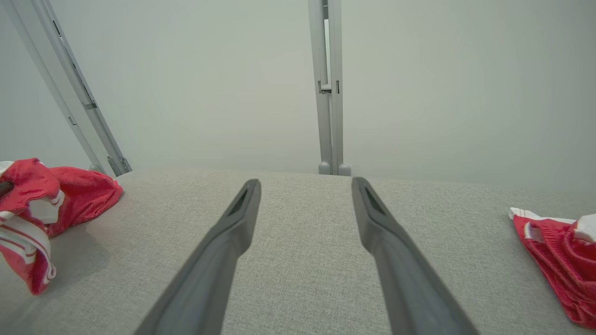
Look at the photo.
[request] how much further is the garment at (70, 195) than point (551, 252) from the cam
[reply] 17.4 cm
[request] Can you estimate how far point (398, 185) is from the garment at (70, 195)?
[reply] 58.6 cm
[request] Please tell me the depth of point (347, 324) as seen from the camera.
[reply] 21.2 cm
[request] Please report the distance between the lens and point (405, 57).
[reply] 54.8 cm
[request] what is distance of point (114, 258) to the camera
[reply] 31.7 cm
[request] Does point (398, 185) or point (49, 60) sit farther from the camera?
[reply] Point (49, 60)
